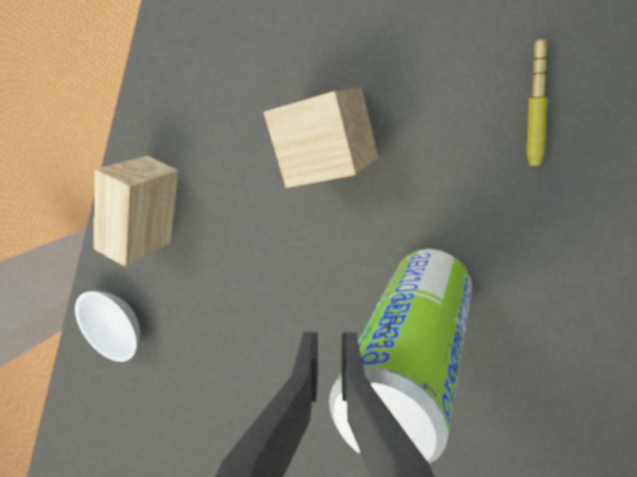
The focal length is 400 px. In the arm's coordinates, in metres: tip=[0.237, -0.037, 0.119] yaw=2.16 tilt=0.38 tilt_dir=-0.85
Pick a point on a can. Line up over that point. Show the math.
Can: at (416, 348)
Spot straight below the gripper: (405, 230)
Offset right in the picture ≈ 0.030 m
Offset up in the picture ≈ -0.009 m
Picture right, in the arm's axes = (cos(yaw), sin(yaw)) = (cos(2.16), sin(2.16)) = (-0.556, 0.831)
Picture up, in the arm's axes = (-sin(yaw), cos(yaw)) = (-0.831, -0.556)
Move = offset right * picture right + offset up * picture up = 0.030 * (-0.556, 0.831) + (-0.009) * (-0.831, -0.556) = (-0.009, 0.030) m
New position = tip + move = (0.237, -0.037) + (-0.009, 0.030) = (0.228, -0.007) m
Length of the move = sqrt((-0.009)^2 + 0.030^2) = 0.031 m
Lined up already (within 0.02 m)? 0.031 >= 0.02, so no
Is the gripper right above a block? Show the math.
Block: at (322, 137)
Spot straight below the gripper: (405, 230)
Offset right in the picture ≈ -0.043 m
Offset up in the picture ≈ 0.071 m
Picture right, in the arm's axes = (cos(yaw), sin(yaw)) = (cos(2.16), sin(2.16)) = (-0.556, 0.831)
Picture up, in the arm's axes = (-sin(yaw), cos(yaw)) = (-0.831, -0.556)
Move = offset right * picture right + offset up * picture up = -0.043 * (-0.556, 0.831) + 0.071 * (-0.831, -0.556) = (-0.035, -0.075) m
New position = tip + move = (0.237, -0.037) + (-0.035, -0.075) = (0.202, -0.112) m
Length of the move = sqrt((-0.035)^2 + (-0.075)^2) = 0.083 m
Lined up (within 0.02 m)? 0.083 >= 0.02, so no
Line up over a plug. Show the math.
Plug: at (538, 106)
Spot straight below the gripper: (405, 230)
Offset right in the picture ≈ 0.070 m
Offset up in the picture ≈ 0.089 m
Picture right, in the arm's axes = (cos(yaw), sin(yaw)) = (cos(2.16), sin(2.16)) = (-0.556, 0.831)
Picture up, in the arm's axes = (-sin(yaw), cos(yaw)) = (-0.831, -0.556)
Move = offset right * picture right + offset up * picture up = 0.070 * (-0.556, 0.831) + 0.089 * (-0.831, -0.556) = (-0.113, 0.009) m
New position = tip + move = (0.237, -0.037) + (-0.113, 0.009) = (0.124, -0.028) m
Length of the move = sqrt((-0.113)^2 + 0.009^2) = 0.113 m
Lined up already (within 0.02 m)? 0.113 >= 0.02, so no
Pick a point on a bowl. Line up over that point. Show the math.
Bowl: at (108, 325)
Spot straight below the gripper: (405, 230)
Offset right in the picture ≈ -0.324 m
Offset up in the picture ≈ -0.164 m
Picture right, in the arm's axes = (cos(yaw), sin(yaw)) = (cos(2.16), sin(2.16)) = (-0.556, 0.831)
Picture up, in the arm's axes = (-sin(yaw), cos(yaw)) = (-0.831, -0.556)
Move = offset right * picture right + offset up * picture up = -0.324 * (-0.556, 0.831) + (-0.164) * (-0.831, -0.556) = (0.316, -0.178) m
New position = tip + move = (0.237, -0.037) + (0.316, -0.178) = (0.553, -0.215) m
Length of the move = sqrt(0.316^2 + (-0.178)^2) = 0.363 m
Lined up already (within 0.02 m)? 0.363 >= 0.02, so no
